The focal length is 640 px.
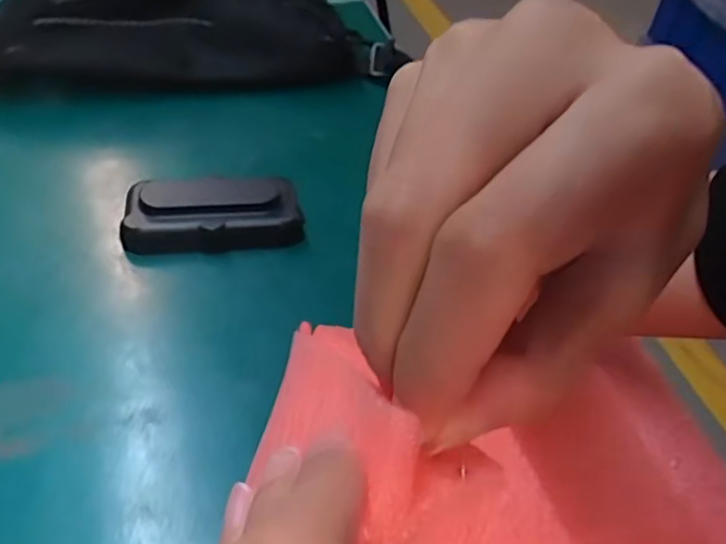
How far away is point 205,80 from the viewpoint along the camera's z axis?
489mm

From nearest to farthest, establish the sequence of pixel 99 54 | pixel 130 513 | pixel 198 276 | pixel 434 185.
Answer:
1. pixel 434 185
2. pixel 130 513
3. pixel 198 276
4. pixel 99 54

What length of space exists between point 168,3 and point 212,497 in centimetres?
36.0

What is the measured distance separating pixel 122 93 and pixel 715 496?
0.46 m

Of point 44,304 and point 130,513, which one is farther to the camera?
point 44,304

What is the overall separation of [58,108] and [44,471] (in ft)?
0.93

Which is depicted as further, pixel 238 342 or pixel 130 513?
pixel 238 342

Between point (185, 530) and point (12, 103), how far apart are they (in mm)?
345

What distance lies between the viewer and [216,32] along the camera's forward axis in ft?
1.61

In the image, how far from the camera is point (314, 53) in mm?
507

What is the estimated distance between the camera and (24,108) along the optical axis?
46.5cm

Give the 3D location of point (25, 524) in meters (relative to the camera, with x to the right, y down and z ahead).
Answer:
(-0.148, 0.110, 0.282)

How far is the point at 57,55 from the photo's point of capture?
46.2cm

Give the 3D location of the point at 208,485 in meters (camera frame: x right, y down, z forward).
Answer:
(-0.073, 0.100, 0.303)

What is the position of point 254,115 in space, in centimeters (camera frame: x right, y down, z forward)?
(-8.1, -11.7, 48.2)

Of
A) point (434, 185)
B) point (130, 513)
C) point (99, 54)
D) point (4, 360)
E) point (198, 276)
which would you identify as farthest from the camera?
point (99, 54)

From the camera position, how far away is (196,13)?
1.590 ft

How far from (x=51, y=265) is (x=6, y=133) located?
0.12 metres

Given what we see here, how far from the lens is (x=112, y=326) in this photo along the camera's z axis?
0.35m

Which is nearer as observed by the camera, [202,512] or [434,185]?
[434,185]

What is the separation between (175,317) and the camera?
1.176 feet

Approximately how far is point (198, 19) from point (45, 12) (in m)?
0.10

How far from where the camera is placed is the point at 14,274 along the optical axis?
0.38 m
